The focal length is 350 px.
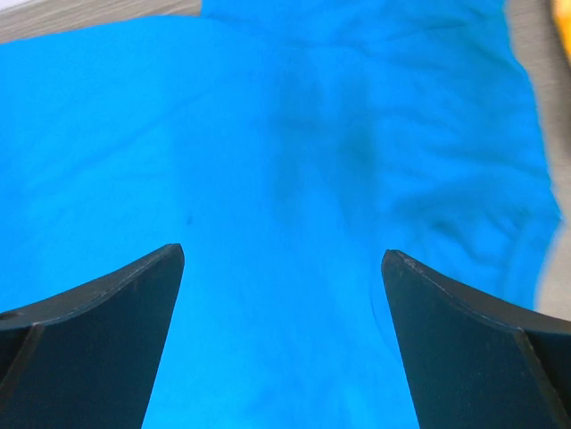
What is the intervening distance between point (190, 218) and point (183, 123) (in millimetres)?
78

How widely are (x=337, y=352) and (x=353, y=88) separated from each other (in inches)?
7.77

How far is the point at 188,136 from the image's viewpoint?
0.284 metres

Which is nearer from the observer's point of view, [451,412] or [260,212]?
[451,412]

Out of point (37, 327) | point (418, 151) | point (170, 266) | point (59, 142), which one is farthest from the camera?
point (59, 142)

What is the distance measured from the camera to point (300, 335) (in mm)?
279

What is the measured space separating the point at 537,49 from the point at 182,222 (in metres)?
0.278

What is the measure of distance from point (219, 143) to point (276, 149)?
0.154 ft

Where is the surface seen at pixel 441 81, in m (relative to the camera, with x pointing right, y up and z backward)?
(0.101, 0.086, -0.226)

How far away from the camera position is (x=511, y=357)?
0.211ft

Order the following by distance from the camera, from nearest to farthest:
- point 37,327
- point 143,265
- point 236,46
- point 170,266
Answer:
1. point 37,327
2. point 143,265
3. point 170,266
4. point 236,46

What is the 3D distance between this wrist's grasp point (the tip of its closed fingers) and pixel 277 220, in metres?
0.123

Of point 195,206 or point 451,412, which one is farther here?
point 195,206

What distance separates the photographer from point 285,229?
10.68 inches

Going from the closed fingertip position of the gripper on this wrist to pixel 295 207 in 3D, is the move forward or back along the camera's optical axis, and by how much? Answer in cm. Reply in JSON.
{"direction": "forward", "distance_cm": 11.7}

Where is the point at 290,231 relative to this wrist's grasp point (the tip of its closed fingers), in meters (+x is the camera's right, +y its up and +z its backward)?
(0.006, 0.005, -0.121)

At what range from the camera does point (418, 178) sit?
9.41 inches

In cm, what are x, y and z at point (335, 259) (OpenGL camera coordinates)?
(3.7, -3.4, -26.3)

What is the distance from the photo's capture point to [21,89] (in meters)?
0.327

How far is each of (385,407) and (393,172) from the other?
0.586 ft

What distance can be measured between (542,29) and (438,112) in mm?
73

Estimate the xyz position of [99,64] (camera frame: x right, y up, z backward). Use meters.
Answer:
(-0.162, 0.129, -0.300)

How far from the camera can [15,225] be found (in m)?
0.352

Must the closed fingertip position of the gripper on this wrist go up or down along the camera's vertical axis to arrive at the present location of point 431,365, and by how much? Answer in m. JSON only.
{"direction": "down", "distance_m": 0.026}

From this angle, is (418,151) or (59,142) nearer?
(418,151)

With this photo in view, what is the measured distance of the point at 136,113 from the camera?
29.5 cm

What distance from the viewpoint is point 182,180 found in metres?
0.291
